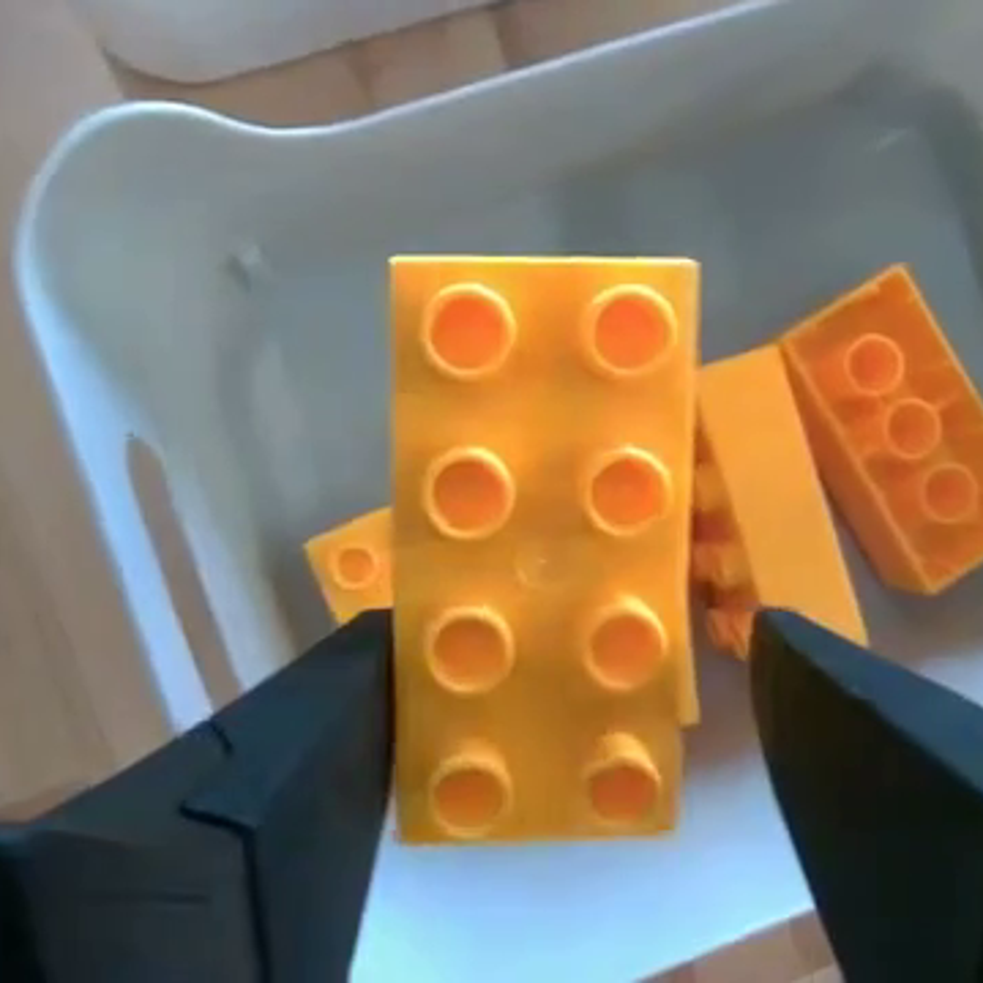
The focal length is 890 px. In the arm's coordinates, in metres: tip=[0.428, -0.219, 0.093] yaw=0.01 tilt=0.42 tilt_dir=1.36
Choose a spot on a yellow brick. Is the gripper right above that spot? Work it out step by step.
Yellow brick: at (539, 533)
Going straight down, the gripper lands at: (585, 644)
Error right in the image ≈ -0.008 m
Error up in the image ≈ 0.013 m
Image right, in the arm's axes = (cos(yaw), sin(yaw)) = (cos(0.01), sin(0.01)) = (1.000, 0.010)
Image up, in the arm's axes = (-sin(yaw), cos(yaw)) = (-0.010, 1.000)
Move = error right × image right + error up × image up = -0.008 × (1.000, 0.010) + 0.013 × (-0.010, 1.000) = (-0.008, 0.013) m
Target = tip + move = (0.428, -0.219) + (-0.008, 0.013) = (0.420, -0.206) m
Distance to move = √((-0.008)² + 0.013²) = 0.015 m
Lined up (within 0.02 m)? 0.015 < 0.02, so yes
